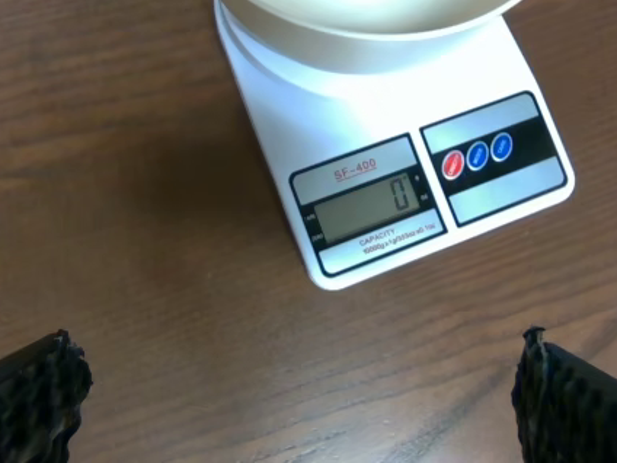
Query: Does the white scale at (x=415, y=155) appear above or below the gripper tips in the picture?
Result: Above
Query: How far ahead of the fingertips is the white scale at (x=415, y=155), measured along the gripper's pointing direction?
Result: 16 centimetres
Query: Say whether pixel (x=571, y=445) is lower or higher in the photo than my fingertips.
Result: Lower
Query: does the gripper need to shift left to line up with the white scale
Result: No
